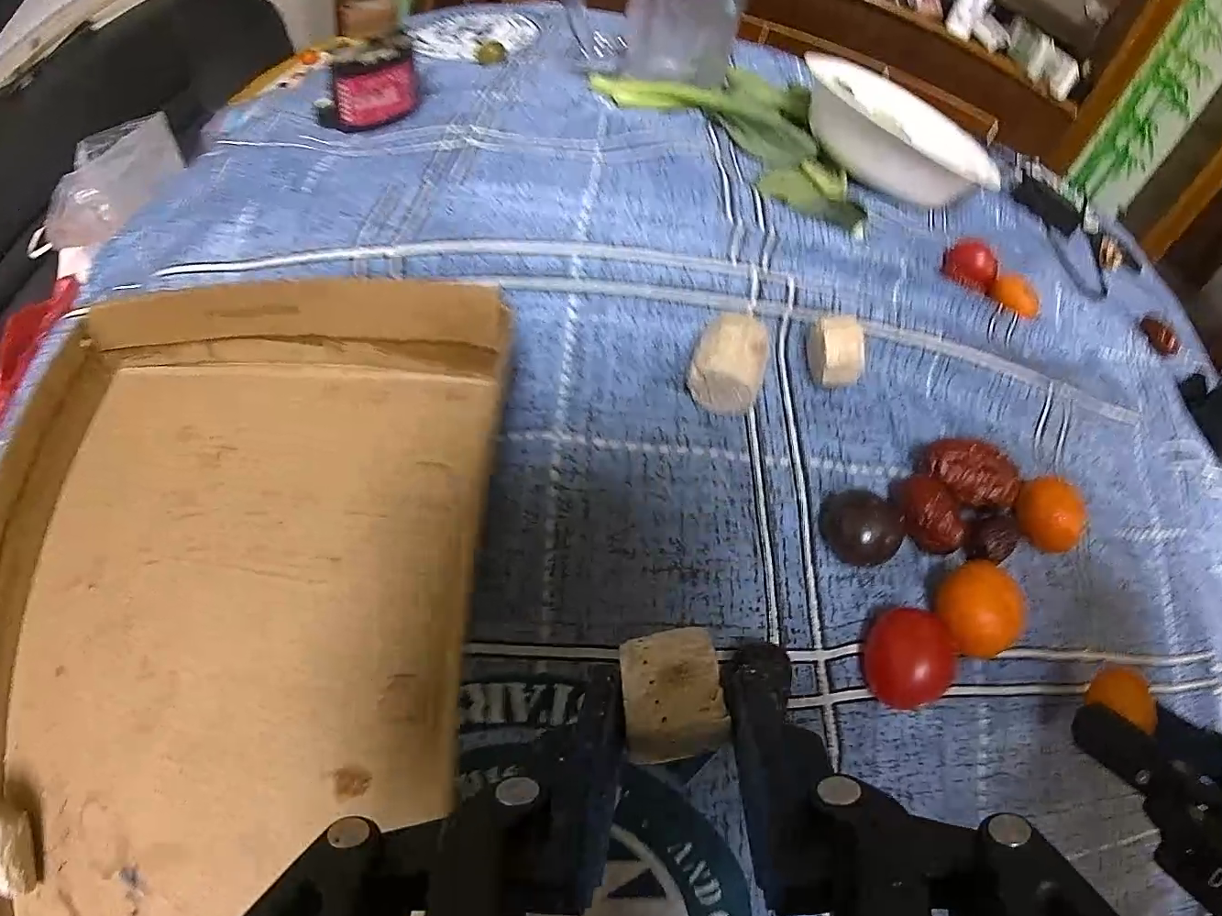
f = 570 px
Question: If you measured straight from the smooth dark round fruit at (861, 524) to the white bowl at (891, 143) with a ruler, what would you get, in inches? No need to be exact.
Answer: 10

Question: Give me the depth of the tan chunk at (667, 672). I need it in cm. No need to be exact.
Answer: 10

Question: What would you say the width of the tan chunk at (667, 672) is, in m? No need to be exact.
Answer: 0.02

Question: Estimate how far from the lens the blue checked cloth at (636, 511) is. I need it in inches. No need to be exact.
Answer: 7

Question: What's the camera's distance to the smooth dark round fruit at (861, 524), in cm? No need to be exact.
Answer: 17

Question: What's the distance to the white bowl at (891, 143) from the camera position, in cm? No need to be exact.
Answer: 25

